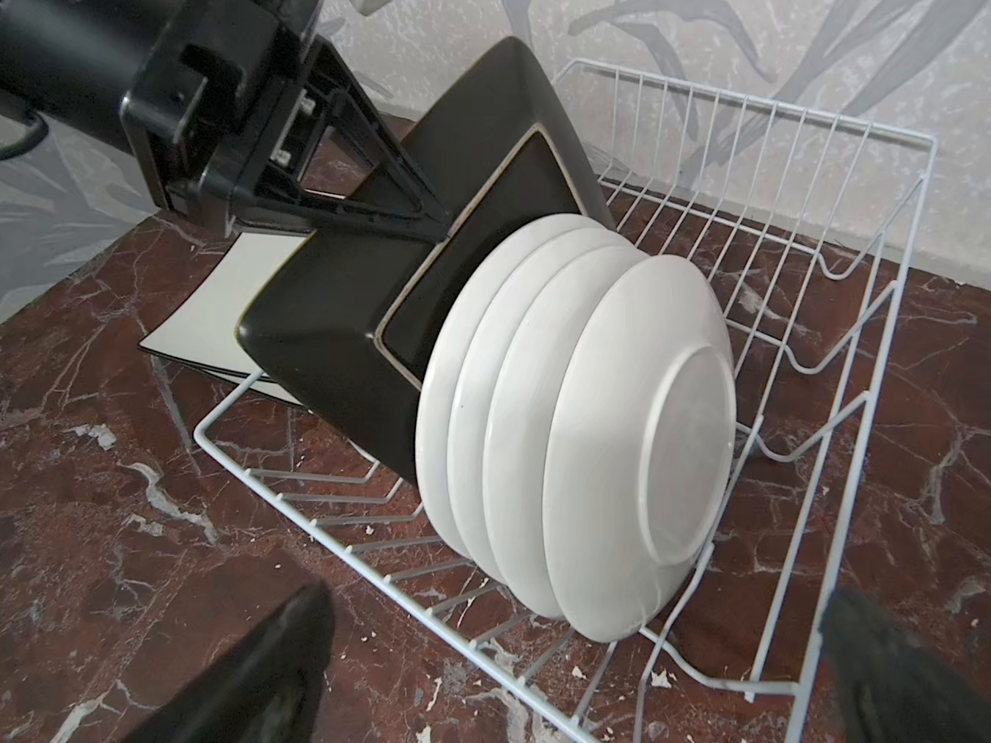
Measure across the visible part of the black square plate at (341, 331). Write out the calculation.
True size ≈ 20.0 cm
Opposite edges: (317, 413), (558, 99)
Size in pixels = √((558 - 317)² + (413 - 99)²) = 396 px
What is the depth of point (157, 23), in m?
0.15
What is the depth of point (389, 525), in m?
0.36
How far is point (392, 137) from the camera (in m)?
0.20
